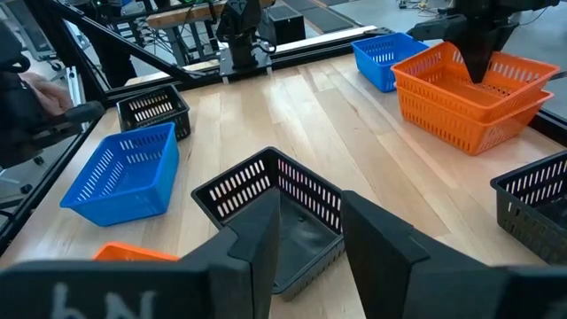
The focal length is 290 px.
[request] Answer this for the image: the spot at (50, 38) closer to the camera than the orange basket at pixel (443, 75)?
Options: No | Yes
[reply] No
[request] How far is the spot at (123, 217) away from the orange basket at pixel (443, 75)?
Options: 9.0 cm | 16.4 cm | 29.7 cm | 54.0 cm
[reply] 54.0 cm
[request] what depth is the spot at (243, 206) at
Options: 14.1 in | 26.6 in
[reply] 14.1 in
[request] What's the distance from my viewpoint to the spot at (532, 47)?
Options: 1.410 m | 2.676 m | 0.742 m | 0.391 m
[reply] 2.676 m
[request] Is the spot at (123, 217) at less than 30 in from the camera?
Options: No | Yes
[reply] Yes
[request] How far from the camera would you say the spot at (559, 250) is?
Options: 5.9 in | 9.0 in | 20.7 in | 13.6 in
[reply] 9.0 in
